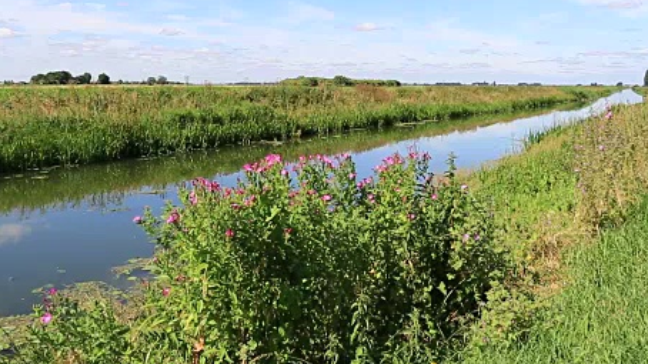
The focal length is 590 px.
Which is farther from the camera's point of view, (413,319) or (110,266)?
(110,266)

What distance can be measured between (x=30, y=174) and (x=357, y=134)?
50.7 ft

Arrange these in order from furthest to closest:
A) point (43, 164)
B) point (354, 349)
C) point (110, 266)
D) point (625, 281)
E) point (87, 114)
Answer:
point (87, 114), point (43, 164), point (110, 266), point (625, 281), point (354, 349)

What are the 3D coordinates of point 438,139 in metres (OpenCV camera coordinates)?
(5.18, -1.94, 26.75)

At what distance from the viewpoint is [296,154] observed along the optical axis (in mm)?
19186

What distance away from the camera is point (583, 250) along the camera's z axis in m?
6.01

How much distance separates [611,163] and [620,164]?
78 centimetres

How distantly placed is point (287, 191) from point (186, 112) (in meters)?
19.3

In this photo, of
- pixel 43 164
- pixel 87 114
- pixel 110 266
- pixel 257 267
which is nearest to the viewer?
pixel 257 267

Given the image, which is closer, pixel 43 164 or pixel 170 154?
pixel 43 164

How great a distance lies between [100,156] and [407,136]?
48.0 feet

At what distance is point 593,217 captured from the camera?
6.90 metres

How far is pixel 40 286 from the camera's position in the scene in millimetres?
6911

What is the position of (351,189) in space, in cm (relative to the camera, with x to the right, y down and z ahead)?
(21, 5, 454)

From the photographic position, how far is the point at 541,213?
8247 mm

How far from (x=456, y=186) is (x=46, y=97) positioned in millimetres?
20980

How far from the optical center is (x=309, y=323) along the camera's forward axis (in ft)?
12.1

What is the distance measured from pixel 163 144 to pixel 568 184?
13567 mm

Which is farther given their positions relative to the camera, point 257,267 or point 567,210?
point 567,210

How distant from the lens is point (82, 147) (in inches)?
662

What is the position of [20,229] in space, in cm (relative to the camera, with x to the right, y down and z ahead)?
(-502, 78, 972)

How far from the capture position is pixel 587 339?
156 inches

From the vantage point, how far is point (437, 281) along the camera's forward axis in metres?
4.68
